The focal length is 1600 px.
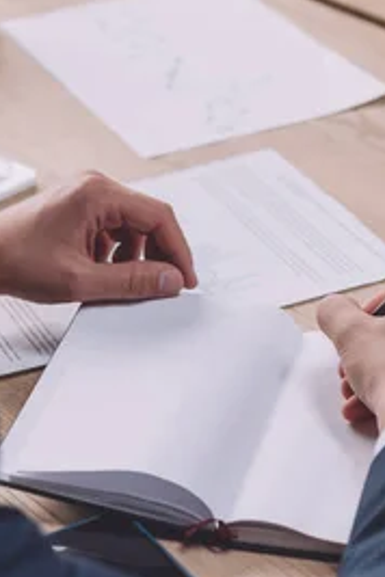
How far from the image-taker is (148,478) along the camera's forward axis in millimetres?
983

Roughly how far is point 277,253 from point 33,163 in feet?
0.87

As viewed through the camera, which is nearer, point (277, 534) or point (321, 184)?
point (277, 534)

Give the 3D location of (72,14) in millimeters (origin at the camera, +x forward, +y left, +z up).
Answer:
(1682, 126, 288)

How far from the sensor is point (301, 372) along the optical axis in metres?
1.10

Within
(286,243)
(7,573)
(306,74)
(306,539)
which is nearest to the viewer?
(7,573)

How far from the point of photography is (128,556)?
3.17 feet

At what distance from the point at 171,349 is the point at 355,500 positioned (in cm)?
19

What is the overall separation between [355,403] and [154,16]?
74 cm

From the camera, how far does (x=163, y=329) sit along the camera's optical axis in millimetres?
1130

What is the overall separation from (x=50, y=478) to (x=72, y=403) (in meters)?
0.07

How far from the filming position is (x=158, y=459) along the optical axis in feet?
3.23

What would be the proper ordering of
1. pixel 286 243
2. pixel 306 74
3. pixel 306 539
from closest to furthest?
1. pixel 306 539
2. pixel 286 243
3. pixel 306 74

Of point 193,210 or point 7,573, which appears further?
point 193,210

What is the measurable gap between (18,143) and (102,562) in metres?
0.57

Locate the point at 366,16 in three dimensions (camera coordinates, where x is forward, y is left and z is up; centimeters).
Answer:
(165, -18, 28)

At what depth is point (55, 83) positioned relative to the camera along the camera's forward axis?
1541mm

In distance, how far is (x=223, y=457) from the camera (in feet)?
3.30

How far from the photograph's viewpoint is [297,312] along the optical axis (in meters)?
1.19

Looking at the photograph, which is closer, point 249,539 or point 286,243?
point 249,539

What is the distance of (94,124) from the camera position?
4.83ft

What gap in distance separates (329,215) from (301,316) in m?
0.15

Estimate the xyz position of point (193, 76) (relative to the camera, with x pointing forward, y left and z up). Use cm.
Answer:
(155, 0, 20)
